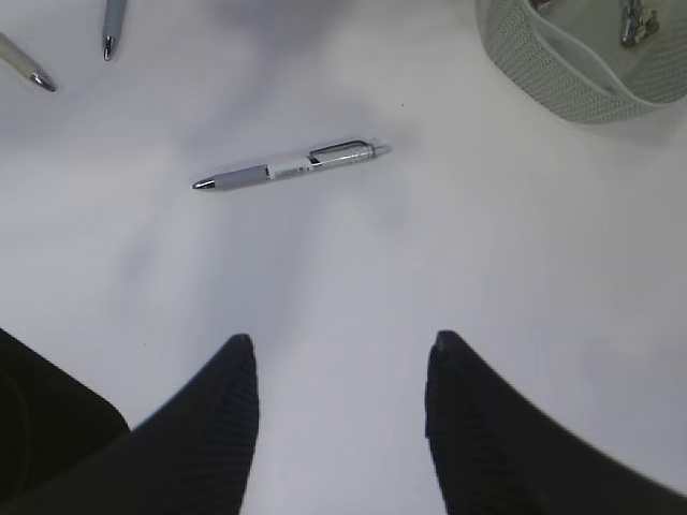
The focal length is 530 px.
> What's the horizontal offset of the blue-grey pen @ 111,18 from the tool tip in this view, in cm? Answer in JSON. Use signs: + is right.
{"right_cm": -16.0}
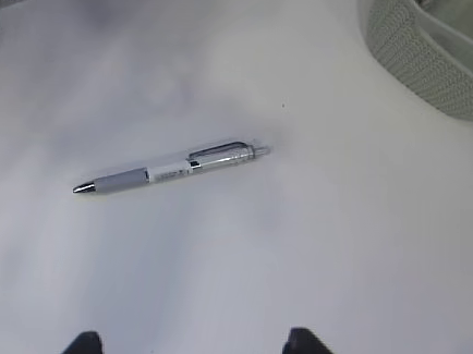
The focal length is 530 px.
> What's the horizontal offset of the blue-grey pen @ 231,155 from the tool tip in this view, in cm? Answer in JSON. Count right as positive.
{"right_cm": 3.6}
